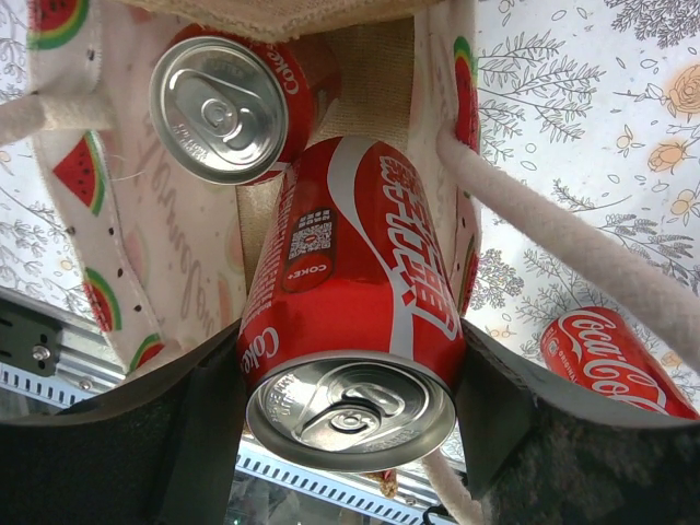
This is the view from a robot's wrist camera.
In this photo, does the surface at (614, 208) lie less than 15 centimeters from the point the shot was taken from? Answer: No.
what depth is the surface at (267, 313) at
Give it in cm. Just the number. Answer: 10.6
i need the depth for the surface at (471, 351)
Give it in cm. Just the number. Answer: 11.1
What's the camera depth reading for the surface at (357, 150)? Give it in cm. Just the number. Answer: 15.7
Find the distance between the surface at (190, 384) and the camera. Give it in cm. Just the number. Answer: 9.1
